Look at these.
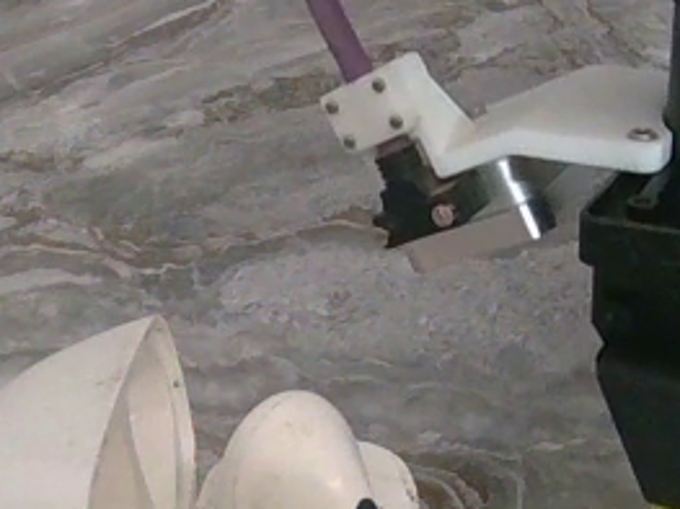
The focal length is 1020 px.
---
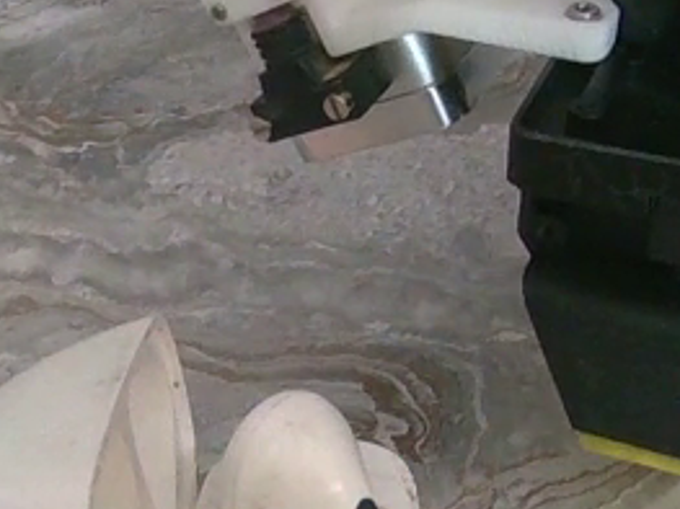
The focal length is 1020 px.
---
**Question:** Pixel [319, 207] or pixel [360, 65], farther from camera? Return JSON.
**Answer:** {"result": "pixel [319, 207]"}

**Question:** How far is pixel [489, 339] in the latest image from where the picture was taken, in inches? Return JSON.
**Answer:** {"result_in": 10.2}

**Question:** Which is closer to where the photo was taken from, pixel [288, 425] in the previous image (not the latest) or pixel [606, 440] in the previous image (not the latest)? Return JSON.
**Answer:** {"result": "pixel [288, 425] in the previous image (not the latest)"}

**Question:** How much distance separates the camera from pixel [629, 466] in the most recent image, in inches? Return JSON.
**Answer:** {"result_in": 9.1}

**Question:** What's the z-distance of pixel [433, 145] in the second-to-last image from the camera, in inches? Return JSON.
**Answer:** {"result_in": 9.2}

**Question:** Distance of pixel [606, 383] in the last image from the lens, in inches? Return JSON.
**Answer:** {"result_in": 7.4}

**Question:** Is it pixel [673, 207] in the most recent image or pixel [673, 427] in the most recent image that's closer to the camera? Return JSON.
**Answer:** {"result": "pixel [673, 207] in the most recent image"}

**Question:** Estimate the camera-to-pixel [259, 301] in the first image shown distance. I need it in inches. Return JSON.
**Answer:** {"result_in": 13.4}

